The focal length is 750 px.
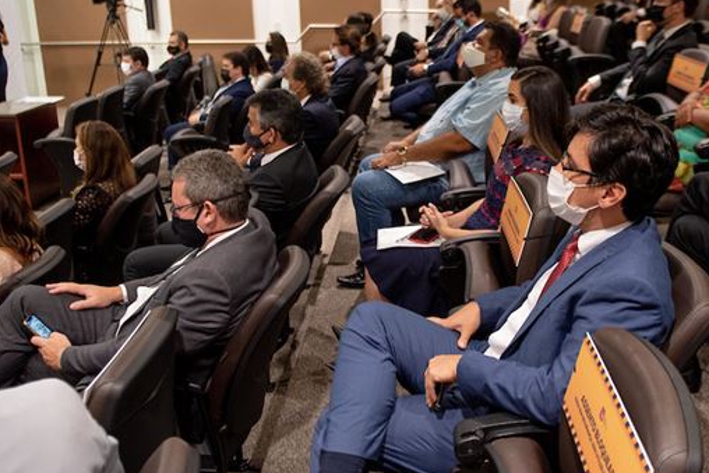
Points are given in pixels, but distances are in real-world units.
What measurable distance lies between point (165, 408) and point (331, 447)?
0.36 meters

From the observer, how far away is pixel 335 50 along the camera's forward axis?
6.07 m

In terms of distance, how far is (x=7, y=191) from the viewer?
2.63 meters

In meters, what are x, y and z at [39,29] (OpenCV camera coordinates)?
(-4.35, -2.90, 10.92)

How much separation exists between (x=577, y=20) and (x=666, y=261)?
601 cm

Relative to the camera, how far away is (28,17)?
35.9 feet

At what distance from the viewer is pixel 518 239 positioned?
86.9 inches

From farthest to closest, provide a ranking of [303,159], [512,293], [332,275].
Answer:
[332,275]
[303,159]
[512,293]

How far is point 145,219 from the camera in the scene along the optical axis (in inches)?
143

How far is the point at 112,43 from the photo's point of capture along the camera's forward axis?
1079 centimetres

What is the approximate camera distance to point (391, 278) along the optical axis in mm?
2851

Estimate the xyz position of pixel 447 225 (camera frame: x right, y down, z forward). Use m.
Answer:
(0.36, -0.04, 2.85)

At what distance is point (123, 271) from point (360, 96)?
212 centimetres

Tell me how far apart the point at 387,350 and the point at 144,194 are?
5.73ft

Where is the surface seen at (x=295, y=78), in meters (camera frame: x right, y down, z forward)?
(-0.34, -0.92, 4.39)

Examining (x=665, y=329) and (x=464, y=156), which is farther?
(x=464, y=156)

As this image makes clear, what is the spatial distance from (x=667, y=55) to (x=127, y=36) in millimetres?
8360

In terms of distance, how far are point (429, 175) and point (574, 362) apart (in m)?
2.22

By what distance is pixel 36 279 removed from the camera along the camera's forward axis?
2387 mm

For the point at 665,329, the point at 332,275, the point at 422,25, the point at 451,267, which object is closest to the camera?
the point at 665,329

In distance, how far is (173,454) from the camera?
4.19 ft

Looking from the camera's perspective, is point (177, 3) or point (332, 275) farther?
point (177, 3)

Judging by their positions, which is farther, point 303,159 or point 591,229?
point 303,159
